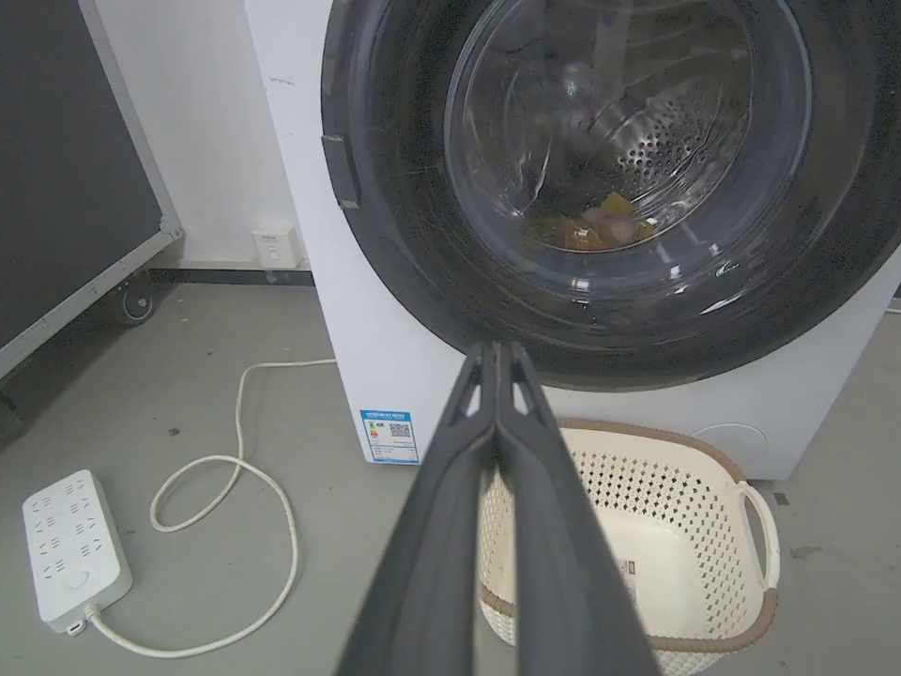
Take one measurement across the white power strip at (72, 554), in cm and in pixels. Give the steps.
Physical size ≈ 11.1 cm
Edges: (32, 568), (118, 539)
Apparent size = √((118 − 32)² + (568 − 539)²) = 91 px
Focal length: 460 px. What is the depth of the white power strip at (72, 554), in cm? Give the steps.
Distance from the camera = focal length × physical size ÷ apparent size = 460 × 11.1 ÷ 91 = 56.1 cm
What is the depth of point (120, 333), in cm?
99.3
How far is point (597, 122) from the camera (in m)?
0.416
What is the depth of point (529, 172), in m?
0.445
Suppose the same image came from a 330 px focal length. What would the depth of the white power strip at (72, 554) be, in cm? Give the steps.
Distance from the camera = focal length × physical size ÷ apparent size = 330 × 11.1 ÷ 91 = 40.3 cm
